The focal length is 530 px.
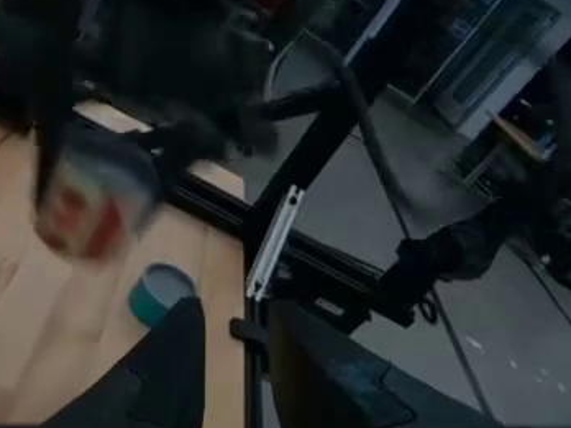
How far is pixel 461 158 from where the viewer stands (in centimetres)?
547.8

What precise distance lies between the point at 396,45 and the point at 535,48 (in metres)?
5.384

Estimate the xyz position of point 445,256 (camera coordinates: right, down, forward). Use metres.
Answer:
(0.210, 0.058, 0.758)

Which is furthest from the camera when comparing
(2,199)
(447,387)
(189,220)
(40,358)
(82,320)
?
(447,387)

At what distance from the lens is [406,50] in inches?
23.87

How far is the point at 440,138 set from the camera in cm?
555.3

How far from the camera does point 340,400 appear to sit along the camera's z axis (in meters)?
0.071

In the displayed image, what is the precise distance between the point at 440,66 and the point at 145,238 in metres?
5.450

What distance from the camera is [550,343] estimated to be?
3839 mm

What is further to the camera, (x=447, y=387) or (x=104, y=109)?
(x=447, y=387)

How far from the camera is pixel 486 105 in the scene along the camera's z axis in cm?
556.9

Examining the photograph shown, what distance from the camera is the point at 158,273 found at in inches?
20.32

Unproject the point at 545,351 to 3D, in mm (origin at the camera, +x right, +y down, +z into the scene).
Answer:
(1627, 884, 3655)

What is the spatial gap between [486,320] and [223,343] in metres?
3.239

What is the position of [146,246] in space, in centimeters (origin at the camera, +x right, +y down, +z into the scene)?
(-16.0, 3.8, 59.3)

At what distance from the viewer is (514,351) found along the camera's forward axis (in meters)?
3.341

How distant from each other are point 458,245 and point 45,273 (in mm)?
531

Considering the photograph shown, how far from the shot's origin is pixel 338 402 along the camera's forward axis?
2.78 inches

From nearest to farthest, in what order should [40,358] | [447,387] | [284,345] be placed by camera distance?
1. [284,345]
2. [40,358]
3. [447,387]

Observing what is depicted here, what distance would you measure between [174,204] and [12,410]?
38.8cm

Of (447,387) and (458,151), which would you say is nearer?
(447,387)

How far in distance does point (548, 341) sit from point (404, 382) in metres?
4.197

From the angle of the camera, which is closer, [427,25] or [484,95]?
[427,25]
